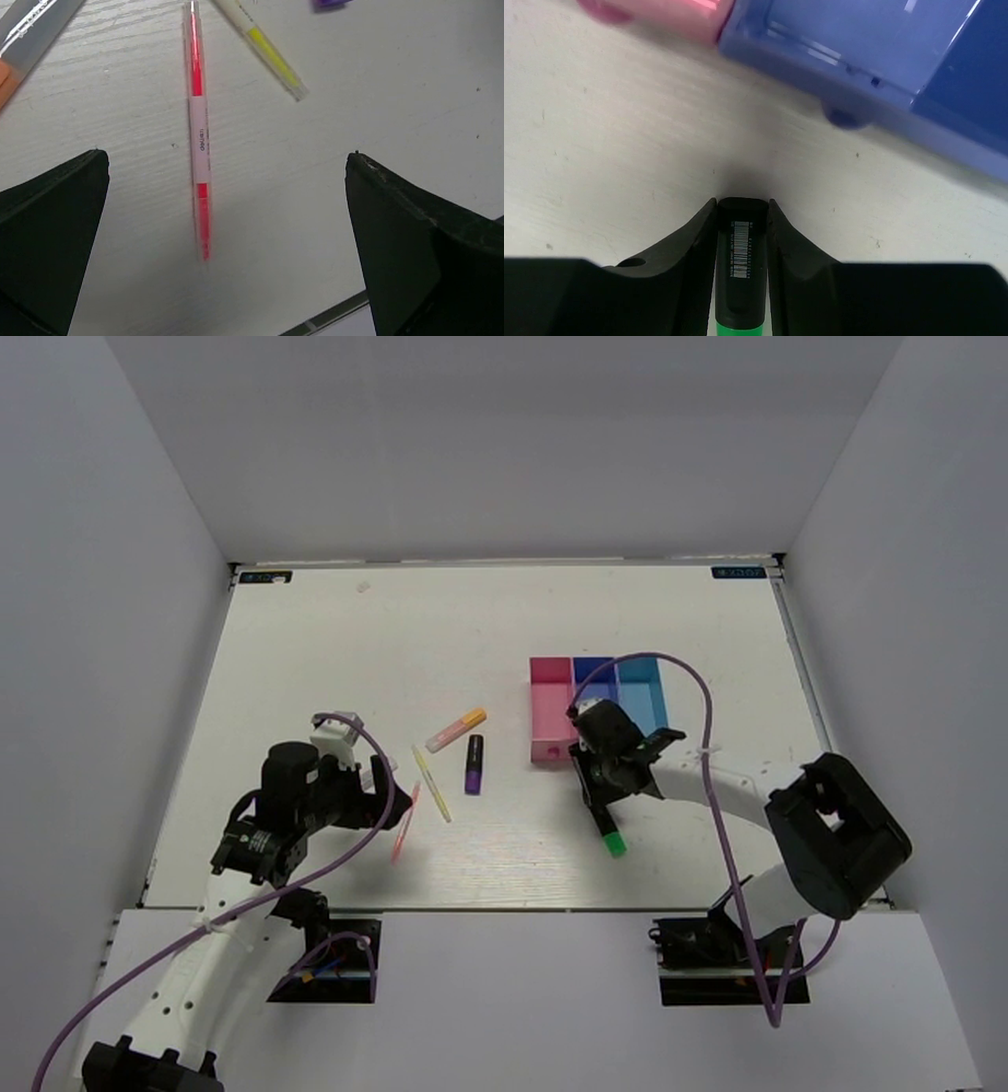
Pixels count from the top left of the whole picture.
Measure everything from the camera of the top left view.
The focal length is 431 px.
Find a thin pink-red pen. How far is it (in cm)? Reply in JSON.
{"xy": [195, 142], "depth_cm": 23.9}
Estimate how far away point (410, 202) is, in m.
0.10
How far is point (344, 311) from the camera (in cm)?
27.9
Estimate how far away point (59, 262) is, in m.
0.11
